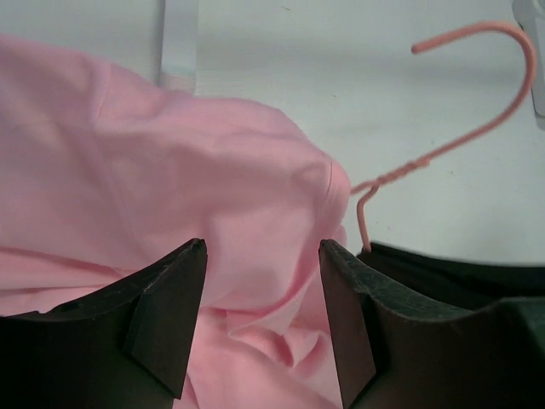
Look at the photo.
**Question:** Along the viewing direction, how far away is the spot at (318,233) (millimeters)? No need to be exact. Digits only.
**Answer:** 207

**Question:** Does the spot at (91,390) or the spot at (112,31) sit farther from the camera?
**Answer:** spot at (112,31)

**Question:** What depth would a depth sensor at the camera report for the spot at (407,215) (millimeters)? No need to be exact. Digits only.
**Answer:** 368

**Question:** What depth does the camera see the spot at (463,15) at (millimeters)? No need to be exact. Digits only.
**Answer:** 468

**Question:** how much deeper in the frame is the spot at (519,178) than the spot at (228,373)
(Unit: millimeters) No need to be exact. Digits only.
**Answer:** 185

